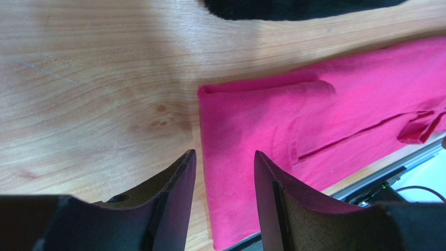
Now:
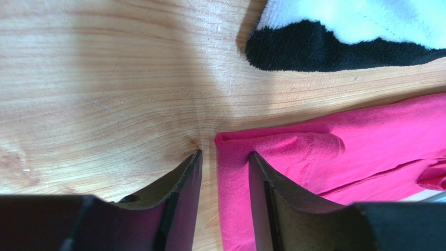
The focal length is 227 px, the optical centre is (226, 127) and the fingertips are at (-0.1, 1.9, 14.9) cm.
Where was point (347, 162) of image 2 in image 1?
[334, 117]
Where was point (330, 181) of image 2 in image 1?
[317, 139]
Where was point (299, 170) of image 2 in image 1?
[287, 127]
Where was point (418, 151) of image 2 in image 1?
[400, 105]
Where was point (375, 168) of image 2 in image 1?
[360, 125]
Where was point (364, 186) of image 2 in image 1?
[350, 144]
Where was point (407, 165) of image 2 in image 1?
[390, 121]
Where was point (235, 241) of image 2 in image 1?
[221, 203]
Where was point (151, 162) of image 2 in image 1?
[116, 135]
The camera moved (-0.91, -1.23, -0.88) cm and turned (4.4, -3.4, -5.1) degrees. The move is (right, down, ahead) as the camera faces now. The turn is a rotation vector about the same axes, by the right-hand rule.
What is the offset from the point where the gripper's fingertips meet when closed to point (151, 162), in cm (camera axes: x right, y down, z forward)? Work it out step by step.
Same point in image 1: (116, 135)
Lens distortion: small
Without the rotation = (116, 135) rotated by (-4.4, 3.4, 5.1) degrees = (131, 143)
Disparity in x = 131 - 151 = -20 px
Pixels from centre = 131 - 226 = -95 px
Depth = (focal length * move right - pixels from centre * move ahead) / disparity = (227 * (-0.91) - (-95) * (-0.88)) / (-20) = (-206.57 - 83.6) / (-20) = -290.17 / (-20) = 14.5 cm
Right of the camera = (x - centre x) * depth / focal length = (151 - 226) * 14.5 / 227 = -4.8 cm
Down from the camera = (y - centre y) * depth / focal length = (162 - 127) * 14.5 / 227 = 2.2 cm
Offset = (right, down, depth) - fingertips = (-4.8, 2.2, 14.5) - (-0.1, 1.9, 14.9) = (-4.7, 0.3, -0.4) cm
Is that point where the fingertips would close? maybe
